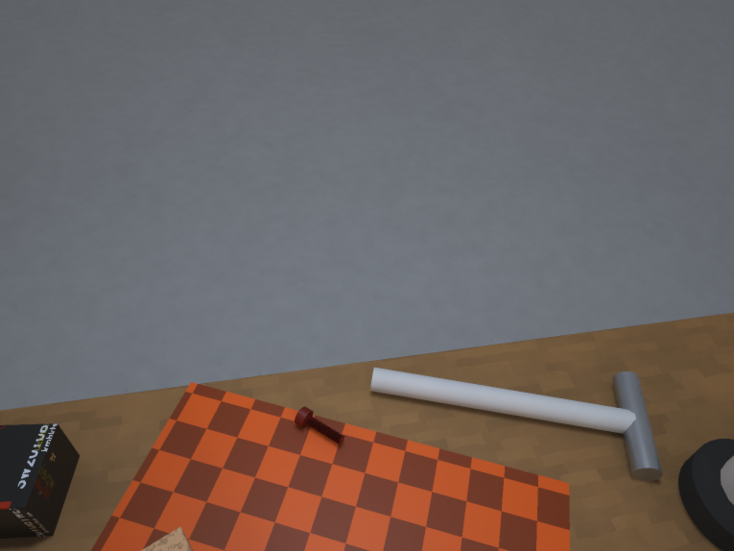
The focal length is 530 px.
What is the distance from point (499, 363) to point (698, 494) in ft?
0.715

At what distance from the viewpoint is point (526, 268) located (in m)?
1.776

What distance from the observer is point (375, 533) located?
463 millimetres

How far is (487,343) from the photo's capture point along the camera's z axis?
5.054 ft

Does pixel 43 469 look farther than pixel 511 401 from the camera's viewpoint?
No

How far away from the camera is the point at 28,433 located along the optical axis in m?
0.445

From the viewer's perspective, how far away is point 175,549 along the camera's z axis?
373 millimetres

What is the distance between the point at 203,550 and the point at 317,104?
2.294 meters

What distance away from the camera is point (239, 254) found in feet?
5.702

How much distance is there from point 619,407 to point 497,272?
48.16 inches

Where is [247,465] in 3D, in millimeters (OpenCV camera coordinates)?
(-113, 178, 499)

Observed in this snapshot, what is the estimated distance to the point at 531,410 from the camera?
0.536m

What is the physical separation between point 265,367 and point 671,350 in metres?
1.043

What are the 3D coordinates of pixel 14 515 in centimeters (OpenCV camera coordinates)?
(-27.3, 18.6, 41.3)

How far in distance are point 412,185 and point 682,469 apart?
5.438 ft

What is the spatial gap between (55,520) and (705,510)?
22.19 inches

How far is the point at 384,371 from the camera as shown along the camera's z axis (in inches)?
21.79

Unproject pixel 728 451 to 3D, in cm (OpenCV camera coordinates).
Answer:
(34.4, 16.8, 50.0)

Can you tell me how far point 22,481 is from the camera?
417 mm
